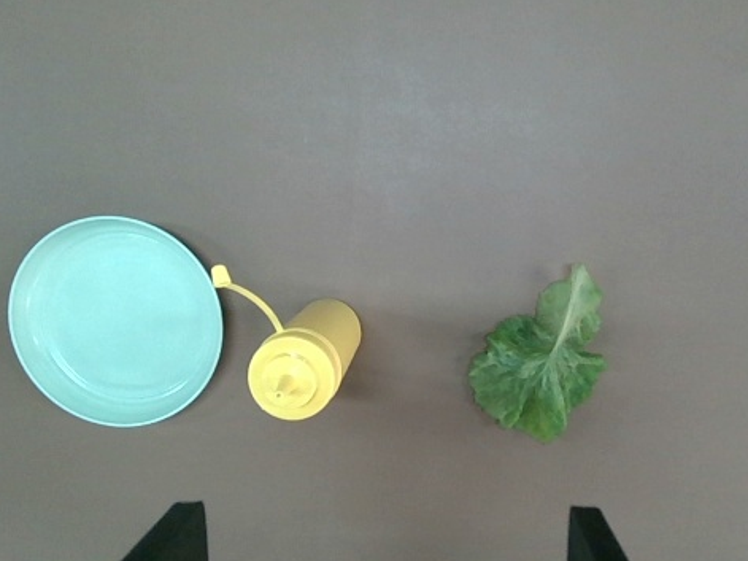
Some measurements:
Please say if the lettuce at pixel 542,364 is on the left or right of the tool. right
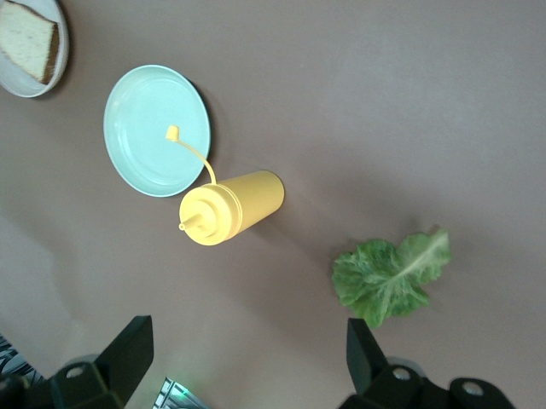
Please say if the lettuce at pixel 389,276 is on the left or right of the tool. right
